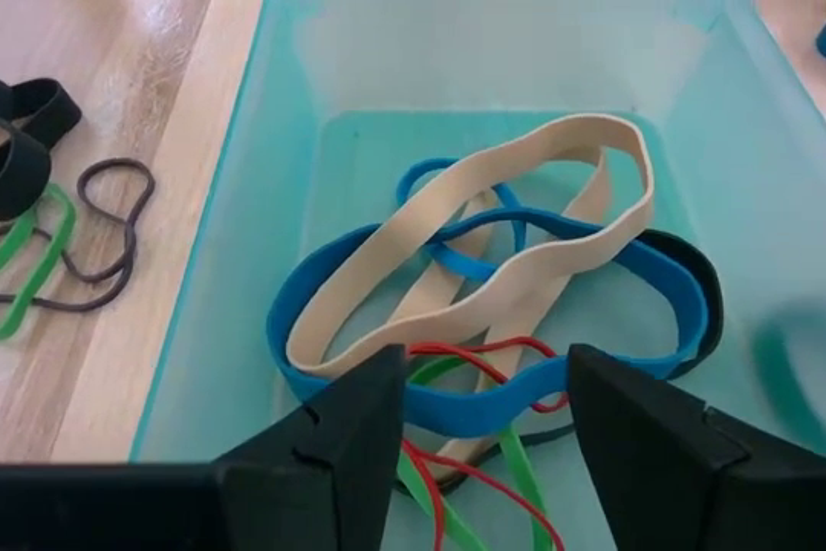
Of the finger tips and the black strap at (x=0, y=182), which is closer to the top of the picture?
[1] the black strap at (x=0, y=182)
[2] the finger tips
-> 1
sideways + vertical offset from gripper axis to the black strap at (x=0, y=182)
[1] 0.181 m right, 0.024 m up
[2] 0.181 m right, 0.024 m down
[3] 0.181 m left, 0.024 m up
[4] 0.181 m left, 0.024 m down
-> 3
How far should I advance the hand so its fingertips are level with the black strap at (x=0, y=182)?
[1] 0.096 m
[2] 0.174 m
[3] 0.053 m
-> 1
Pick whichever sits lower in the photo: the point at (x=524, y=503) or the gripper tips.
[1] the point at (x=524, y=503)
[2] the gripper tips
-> 1
